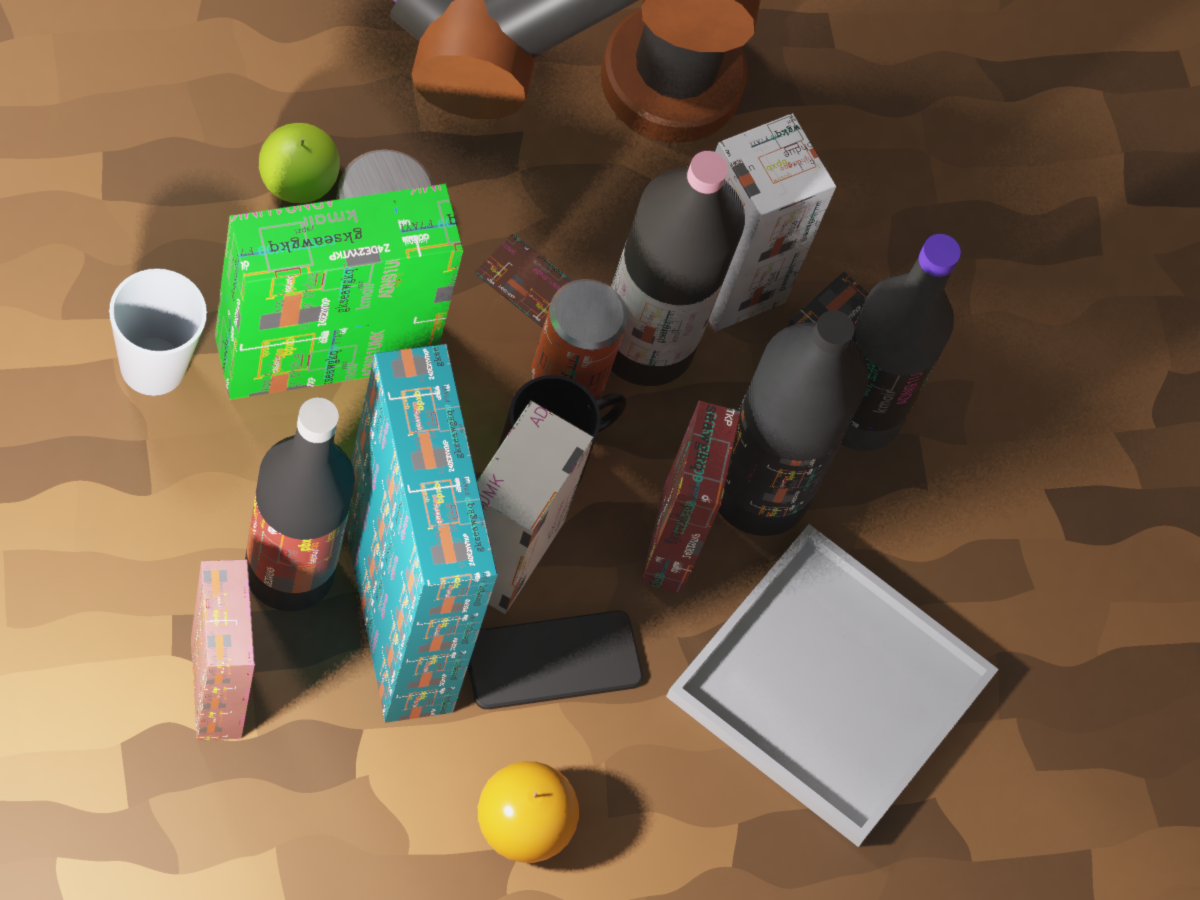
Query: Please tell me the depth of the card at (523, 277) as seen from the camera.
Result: 3.18 m
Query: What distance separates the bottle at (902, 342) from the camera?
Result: 2.98 m
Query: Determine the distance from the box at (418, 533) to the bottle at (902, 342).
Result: 0.48 m
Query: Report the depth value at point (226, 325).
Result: 3.03 m
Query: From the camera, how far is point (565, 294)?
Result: 3.04 m
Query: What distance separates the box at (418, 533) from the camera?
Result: 2.74 m
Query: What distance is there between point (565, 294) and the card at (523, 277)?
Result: 0.15 m
